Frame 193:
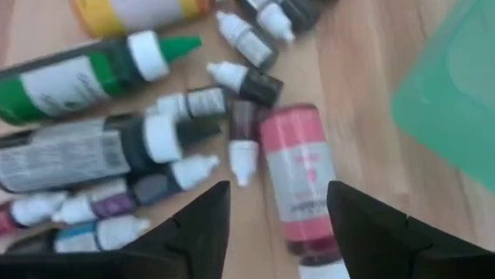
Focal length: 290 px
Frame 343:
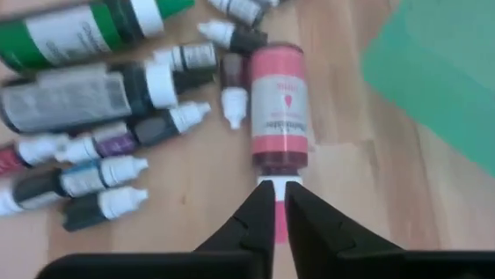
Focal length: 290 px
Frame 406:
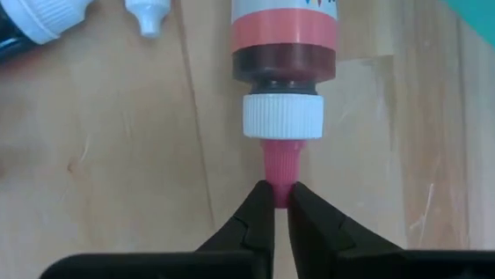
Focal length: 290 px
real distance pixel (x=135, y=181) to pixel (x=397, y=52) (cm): 12.4
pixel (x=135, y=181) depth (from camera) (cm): 11.2
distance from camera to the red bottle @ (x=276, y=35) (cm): 8.6
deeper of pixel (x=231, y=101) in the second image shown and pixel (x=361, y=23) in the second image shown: pixel (x=361, y=23) in the second image shown
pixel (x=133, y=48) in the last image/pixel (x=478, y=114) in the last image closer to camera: pixel (x=133, y=48) in the last image
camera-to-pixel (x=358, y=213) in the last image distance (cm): 12.7
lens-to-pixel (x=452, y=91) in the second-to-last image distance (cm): 16.1
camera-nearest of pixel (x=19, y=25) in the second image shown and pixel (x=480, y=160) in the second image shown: pixel (x=19, y=25) in the second image shown
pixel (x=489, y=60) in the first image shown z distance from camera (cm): 18.9
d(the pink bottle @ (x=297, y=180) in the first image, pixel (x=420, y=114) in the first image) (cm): 7.9
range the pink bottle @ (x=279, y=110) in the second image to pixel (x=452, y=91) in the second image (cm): 10.0
